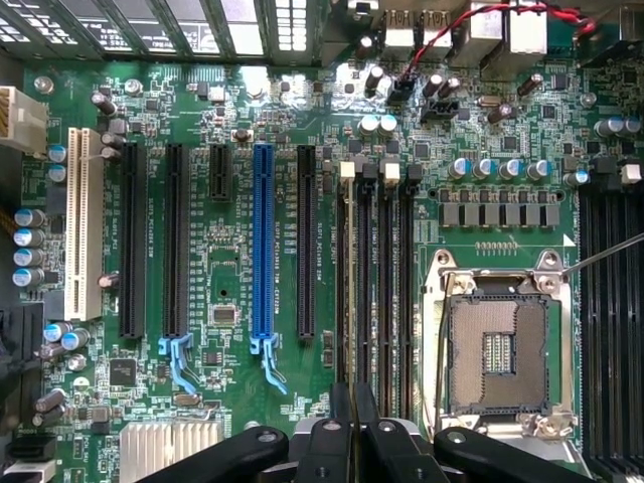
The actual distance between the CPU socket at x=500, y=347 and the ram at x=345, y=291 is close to 83 millimetres.
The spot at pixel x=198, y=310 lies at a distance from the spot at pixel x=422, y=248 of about 114 millimetres.
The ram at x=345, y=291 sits 195 millimetres from the camera.
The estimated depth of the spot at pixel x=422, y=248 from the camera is 199 millimetres.
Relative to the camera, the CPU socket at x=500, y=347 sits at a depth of 198 millimetres.
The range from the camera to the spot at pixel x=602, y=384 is 200 millimetres.
